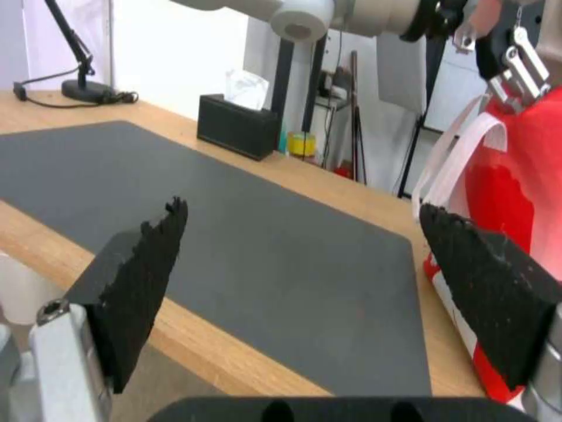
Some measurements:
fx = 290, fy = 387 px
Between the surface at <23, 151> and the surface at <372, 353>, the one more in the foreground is the surface at <372, 353>.
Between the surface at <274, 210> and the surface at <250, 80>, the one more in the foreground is the surface at <274, 210>.
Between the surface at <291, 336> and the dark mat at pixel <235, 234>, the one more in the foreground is the surface at <291, 336>.
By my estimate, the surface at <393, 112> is two thousand nine hundred fifty-nine millimetres from the camera.
